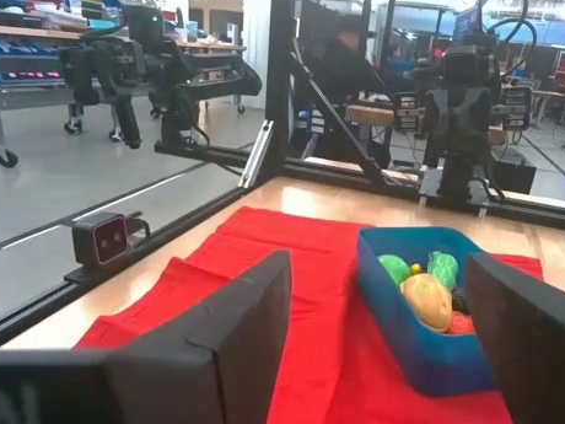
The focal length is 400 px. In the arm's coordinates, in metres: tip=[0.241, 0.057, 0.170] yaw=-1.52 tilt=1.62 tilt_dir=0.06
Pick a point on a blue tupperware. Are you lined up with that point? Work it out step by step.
Blue tupperware: at (442, 361)
Spot straight below the gripper: below the image
Offset right in the image ≈ 0.085 m
Offset up in the image ≈ 0.145 m
Image right, in the arm's axes = (cos(yaw), sin(yaw)) = (cos(-1.52), sin(-1.52)) = (0.051, -0.999)
Image up, in the arm's axes = (-sin(yaw), cos(yaw)) = (0.999, 0.051)
Move = offset right × image right + offset up × image up = 0.085 × (0.051, -0.999) + 0.145 × (0.999, 0.051) = (0.149, -0.078) m
Target = tip + move = (0.241, 0.057) + (0.149, -0.078) = (0.390, -0.021) m
Distance to move = √(0.149² + (-0.078)²) = 0.168 m
Lined up (within 0.02 m)? 0.168 ≥ 0.02, so no
